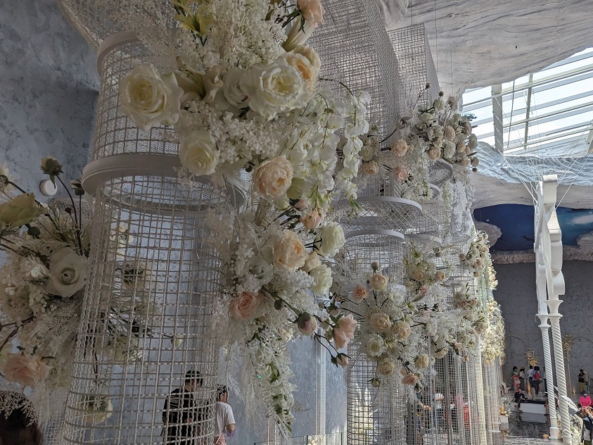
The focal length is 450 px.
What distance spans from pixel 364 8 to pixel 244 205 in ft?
5.56

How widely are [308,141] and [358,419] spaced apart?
94.7 inches

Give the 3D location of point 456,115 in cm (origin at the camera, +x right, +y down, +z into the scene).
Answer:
(103, -69, 290)

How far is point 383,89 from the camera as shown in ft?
9.12

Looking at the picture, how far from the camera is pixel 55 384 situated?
1351 mm

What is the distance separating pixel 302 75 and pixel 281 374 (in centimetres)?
79

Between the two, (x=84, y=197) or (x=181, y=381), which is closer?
(x=181, y=381)

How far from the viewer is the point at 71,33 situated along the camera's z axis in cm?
309

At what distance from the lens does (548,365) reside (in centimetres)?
873

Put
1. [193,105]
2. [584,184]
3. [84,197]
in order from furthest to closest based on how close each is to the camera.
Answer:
[584,184], [84,197], [193,105]

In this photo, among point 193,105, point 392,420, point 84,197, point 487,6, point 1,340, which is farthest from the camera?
point 487,6

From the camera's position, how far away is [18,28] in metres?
2.72

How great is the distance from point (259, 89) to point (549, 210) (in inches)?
366

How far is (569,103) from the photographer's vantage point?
10.7m

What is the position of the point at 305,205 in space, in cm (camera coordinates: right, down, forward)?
(3, -5, 124)

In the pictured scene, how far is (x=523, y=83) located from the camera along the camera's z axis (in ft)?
31.9

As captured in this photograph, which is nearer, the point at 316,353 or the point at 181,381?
the point at 181,381

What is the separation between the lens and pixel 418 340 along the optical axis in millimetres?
2624

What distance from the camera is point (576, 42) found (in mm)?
5705

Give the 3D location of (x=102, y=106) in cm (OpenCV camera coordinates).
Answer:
(-55, -33, 131)

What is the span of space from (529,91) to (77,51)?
9.79m

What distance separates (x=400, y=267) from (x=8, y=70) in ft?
8.52

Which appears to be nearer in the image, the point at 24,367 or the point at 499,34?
the point at 24,367
